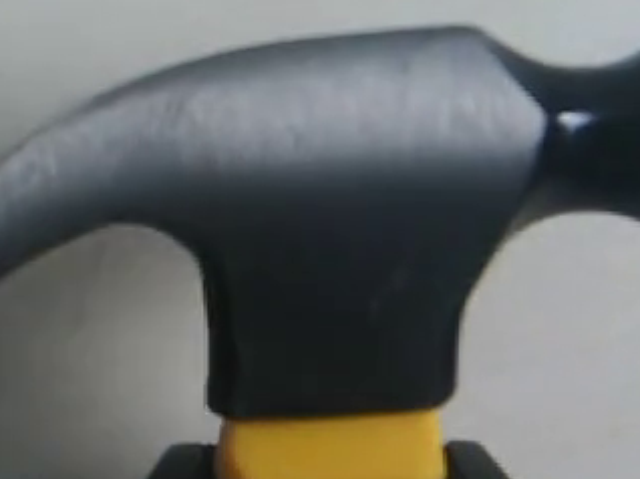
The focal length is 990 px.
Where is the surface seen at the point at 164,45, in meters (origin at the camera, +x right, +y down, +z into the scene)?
(-0.022, -0.028, 0.141)

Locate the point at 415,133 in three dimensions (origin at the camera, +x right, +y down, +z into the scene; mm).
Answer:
(9, -10, 90)

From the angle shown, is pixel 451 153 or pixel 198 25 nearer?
pixel 451 153

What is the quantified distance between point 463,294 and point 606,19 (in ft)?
0.24

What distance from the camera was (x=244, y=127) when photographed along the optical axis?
0.294 ft

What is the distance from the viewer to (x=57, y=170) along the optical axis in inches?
3.55

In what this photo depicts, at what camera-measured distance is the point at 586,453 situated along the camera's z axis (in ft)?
0.52

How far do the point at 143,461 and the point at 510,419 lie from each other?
5.7cm

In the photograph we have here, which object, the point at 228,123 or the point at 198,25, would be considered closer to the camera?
the point at 228,123

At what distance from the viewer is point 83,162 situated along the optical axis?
0.09 metres

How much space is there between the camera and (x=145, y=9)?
5.51 inches

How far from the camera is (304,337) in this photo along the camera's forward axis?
0.315ft

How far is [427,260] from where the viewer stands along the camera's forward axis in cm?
9.4

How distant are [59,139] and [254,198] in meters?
0.02

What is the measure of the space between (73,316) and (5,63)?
0.04 metres

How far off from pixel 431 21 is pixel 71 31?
52 millimetres

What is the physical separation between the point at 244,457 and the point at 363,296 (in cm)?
2.1

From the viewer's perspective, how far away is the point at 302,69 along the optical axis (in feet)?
0.30

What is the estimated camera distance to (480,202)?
0.303 ft

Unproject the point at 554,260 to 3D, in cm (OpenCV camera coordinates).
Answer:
(3.7, 0.3, 15.5)
